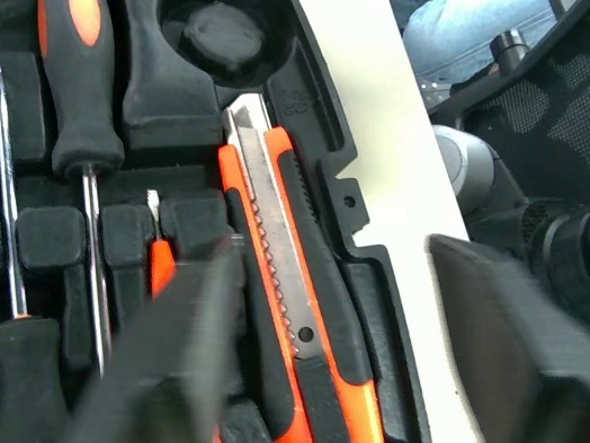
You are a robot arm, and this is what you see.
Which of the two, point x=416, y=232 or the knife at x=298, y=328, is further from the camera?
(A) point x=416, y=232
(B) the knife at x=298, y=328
(A) point x=416, y=232
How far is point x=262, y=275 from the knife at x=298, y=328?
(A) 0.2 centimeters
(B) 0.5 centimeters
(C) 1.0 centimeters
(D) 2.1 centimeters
(D) 2.1 centimeters
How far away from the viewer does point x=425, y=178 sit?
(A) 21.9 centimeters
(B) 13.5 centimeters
(A) 21.9 centimeters
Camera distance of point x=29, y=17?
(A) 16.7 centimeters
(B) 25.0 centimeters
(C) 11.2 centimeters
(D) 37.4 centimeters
(A) 16.7 centimeters
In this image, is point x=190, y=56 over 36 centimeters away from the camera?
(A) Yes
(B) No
(B) No
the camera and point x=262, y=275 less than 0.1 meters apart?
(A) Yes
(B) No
(B) No
